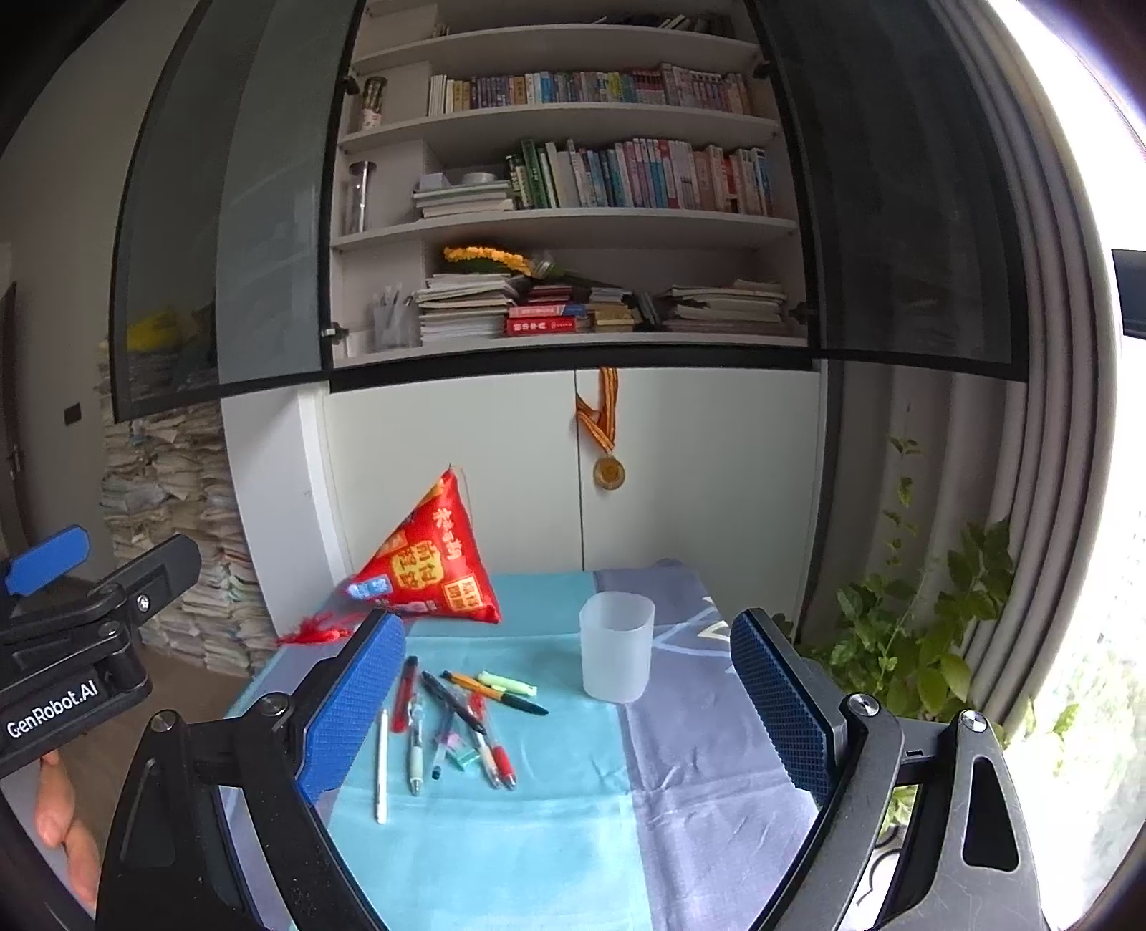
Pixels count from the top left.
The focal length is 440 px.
I'm curious how wide the upright frosted plastic cup near (617, 649) is.
(1) 2.6 inches
(2) 1.3 inches
=> (1)
For this image, determine the depth of the plant near (923, 632).
(1) 18.7 inches
(2) 2.4 inches
(3) 9.5 inches
(4) 4.8 inches
=> (1)
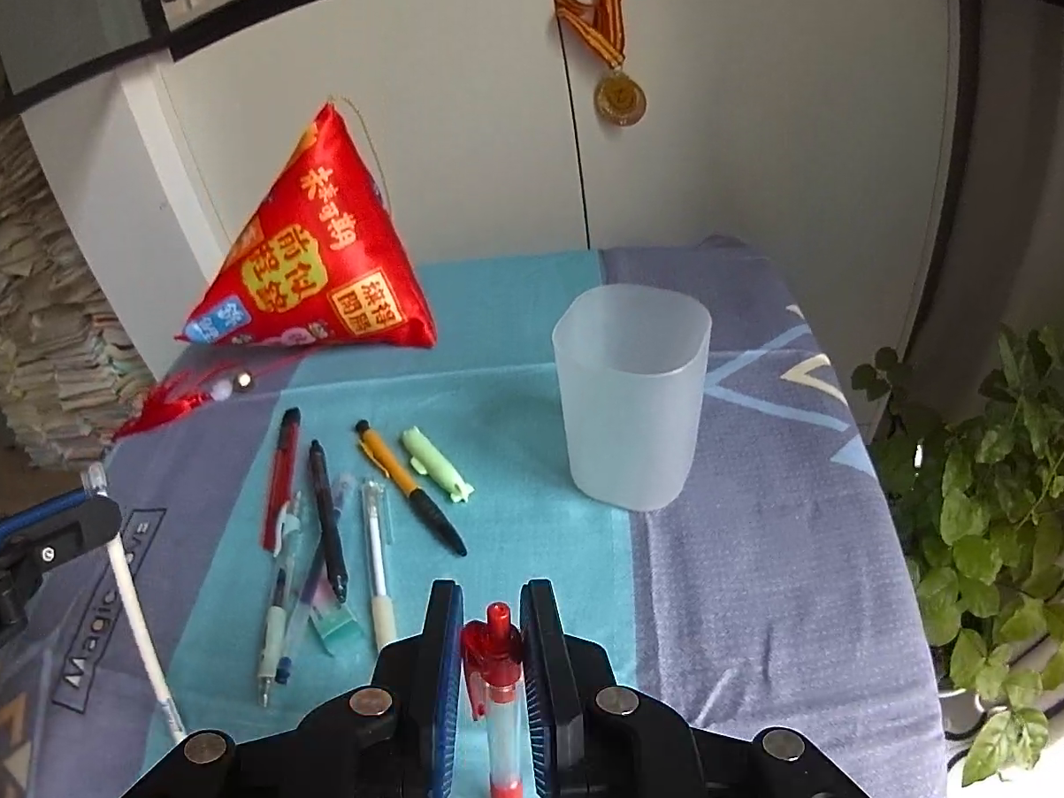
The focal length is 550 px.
I'm curious how wide the frosted plastic cup near (631, 400) is.
(1) 2.6 inches
(2) 4.5 inches
(3) 1.5 inches
=> (1)
For this image, determine the depth of the frosted plastic cup near (631, 400).
(1) 2.5 inches
(2) 8.7 inches
(3) 16.4 inches
(4) 4.6 inches
=> (2)
